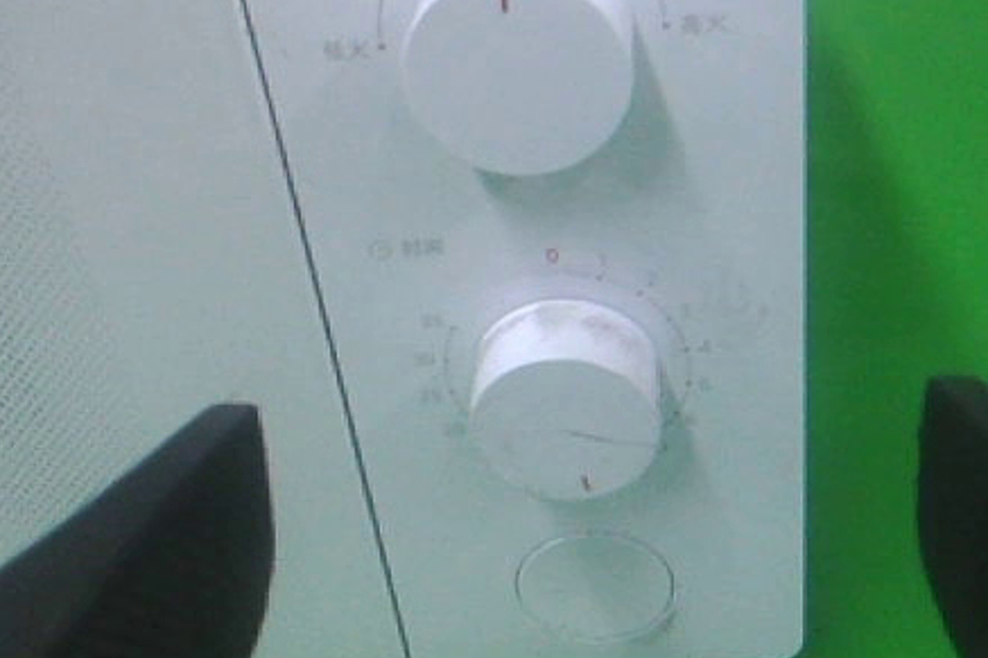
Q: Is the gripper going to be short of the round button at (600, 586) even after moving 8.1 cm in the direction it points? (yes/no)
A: yes
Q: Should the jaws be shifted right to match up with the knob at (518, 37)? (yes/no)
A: no
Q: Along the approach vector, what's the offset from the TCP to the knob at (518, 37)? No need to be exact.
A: about 3 in
